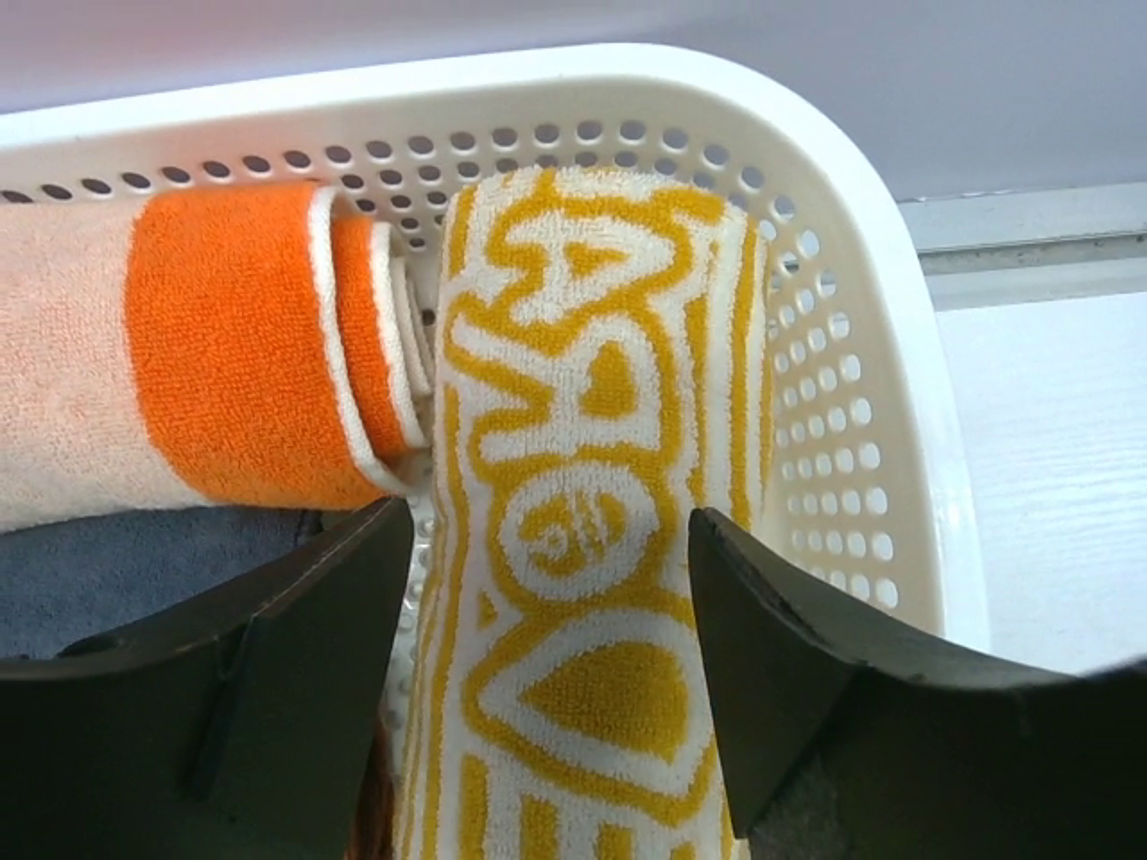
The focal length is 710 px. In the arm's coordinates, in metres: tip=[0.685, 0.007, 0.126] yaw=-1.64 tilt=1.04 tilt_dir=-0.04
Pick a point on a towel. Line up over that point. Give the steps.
Towel: pixel (592, 450)
Where the gripper would land: (547, 519)
Offset right in the image ≈ 0.010 m
Offset up in the image ≈ 0.015 m
Image right, in the arm's axes = (cos(yaw), sin(yaw)) = (cos(-1.64), sin(-1.64)) = (-0.069, -0.998)
Image up, in the arm's axes = (-sin(yaw), cos(yaw)) = (0.998, -0.069)
Move = offset right · image right + offset up · image up = 0.010 · (-0.069, -0.998) + 0.015 · (0.998, -0.069) = (0.014, -0.011) m
Goal = tip + move = (0.685, 0.007) + (0.014, -0.011) = (0.699, -0.004) m
Distance to move = √(0.014² + (-0.011)²) = 0.018 m
Already lined up (within 0.02 m)? 0.018 < 0.02, so yes
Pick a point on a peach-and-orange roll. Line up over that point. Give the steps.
Peach-and-orange roll: pixel (217, 359)
Where the gripper would land: (547, 519)
Offset right in the image ≈ -0.082 m
Offset up in the image ≈ 0.038 m
Image right, in the arm's axes = (cos(yaw), sin(yaw)) = (cos(-1.64), sin(-1.64)) = (-0.069, -0.998)
Image up, in the arm's axes = (-sin(yaw), cos(yaw)) = (0.998, -0.069)
Move = offset right · image right + offset up · image up = -0.082 · (-0.069, -0.998) + 0.038 · (0.998, -0.069) = (0.044, 0.079) m
Goal = tip + move = (0.685, 0.007) + (0.044, 0.079) = (0.729, 0.086) m
Distance to move = √(0.044² + 0.079²) = 0.090 m
Already lined up (within 0.02 m)? 0.090 ≥ 0.02, so no
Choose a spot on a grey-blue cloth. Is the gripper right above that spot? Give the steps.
Grey-blue cloth: pixel (126, 574)
Where the gripper would land: (547, 519)
Offset right in the image ≈ -0.121 m
Offset up in the image ≈ -0.015 m
Image right, in the arm's axes = (cos(yaw), sin(yaw)) = (cos(-1.64), sin(-1.64)) = (-0.069, -0.998)
Image up, in the arm's axes = (-sin(yaw), cos(yaw)) = (0.998, -0.069)
Move = offset right · image right + offset up · image up = -0.121 · (-0.069, -0.998) + (-0.015) · (0.998, -0.069) = (-0.007, 0.122) m
Goal = tip + move = (0.685, 0.007) + (-0.007, 0.122) = (0.678, 0.129) m
Distance to move = √((-0.007)² + 0.122²) = 0.122 m
Lined up (within 0.02 m)? 0.122 ≥ 0.02, so no
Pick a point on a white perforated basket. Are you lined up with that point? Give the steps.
White perforated basket: pixel (861, 269)
Where the gripper would land: (547, 519)
Offset right in the image ≈ 0.073 m
Offset up in the image ≈ 0.059 m
Image right, in the arm's axes = (cos(yaw), sin(yaw)) = (cos(-1.64), sin(-1.64)) = (-0.069, -0.998)
Image up, in the arm's axes = (-sin(yaw), cos(yaw)) = (0.998, -0.069)
Move = offset right · image right + offset up · image up = 0.073 · (-0.069, -0.998) + 0.059 · (0.998, -0.069) = (0.054, -0.077) m
Goal = tip + move = (0.685, 0.007) + (0.054, -0.077) = (0.739, -0.070) m
Distance to move = √(0.054² + (-0.077)²) = 0.094 m
Lined up (within 0.02 m)? 0.094 ≥ 0.02, so no
